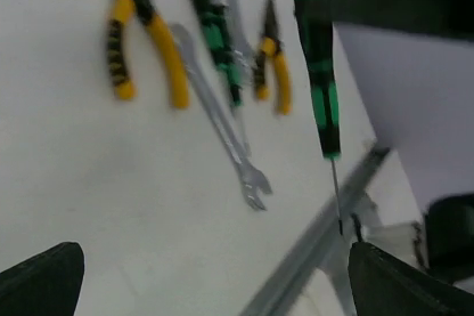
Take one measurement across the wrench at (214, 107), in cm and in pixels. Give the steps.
Actual size ~ 18.5 cm
Opposite edges: (173, 24), (265, 209)
Apparent size = sqrt((265 - 173)**2 + (209 - 24)**2) = 207 px
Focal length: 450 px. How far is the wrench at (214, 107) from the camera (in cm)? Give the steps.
Depth = focal length * actual size / apparent size = 450 * 18.5 / 207 = 40.2 cm
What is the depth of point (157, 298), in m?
0.30
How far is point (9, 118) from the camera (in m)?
0.25
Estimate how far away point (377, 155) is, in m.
0.75
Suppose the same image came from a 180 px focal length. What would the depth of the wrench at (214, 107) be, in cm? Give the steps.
Depth = focal length * actual size / apparent size = 180 * 18.5 / 207 = 16.1 cm
